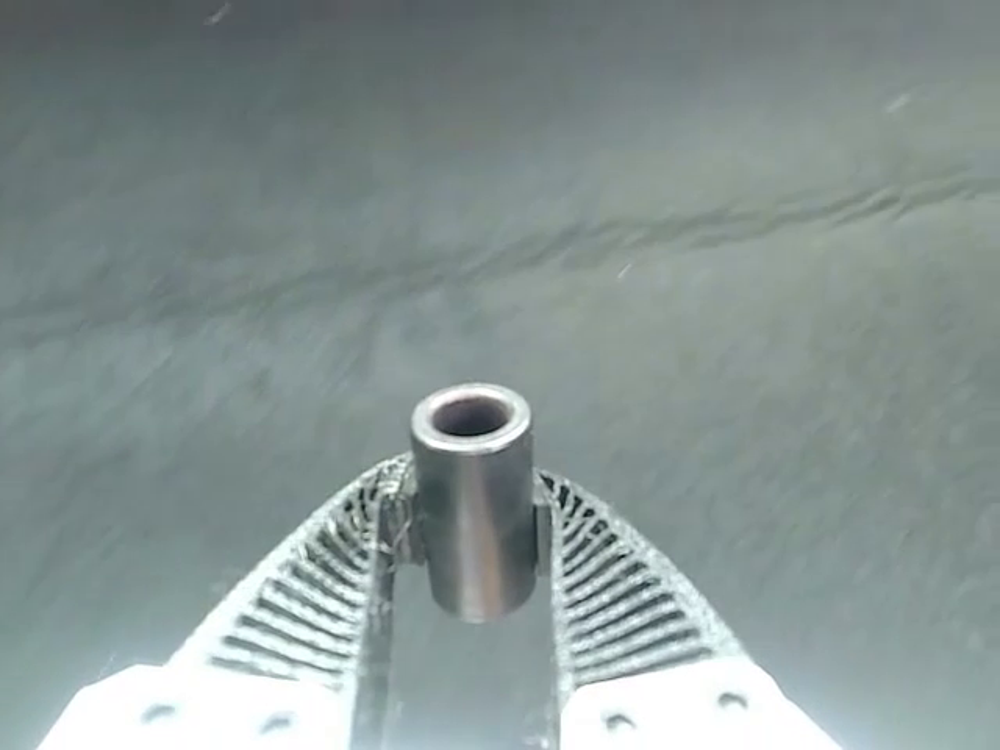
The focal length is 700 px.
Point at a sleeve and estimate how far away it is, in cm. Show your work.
Pixel: (472, 533)
Edges: (417, 505), (532, 501)
Span in pixels = √((532 - 417)² + (505 - 501)²) = 115 px
Physical span ≈ 1.9 cm
Depth = focal length · physical span / span in pixels = 700 · 1.9 / 115 = 11.6 cm
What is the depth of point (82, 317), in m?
0.224
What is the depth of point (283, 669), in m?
0.084
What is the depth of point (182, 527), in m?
0.202
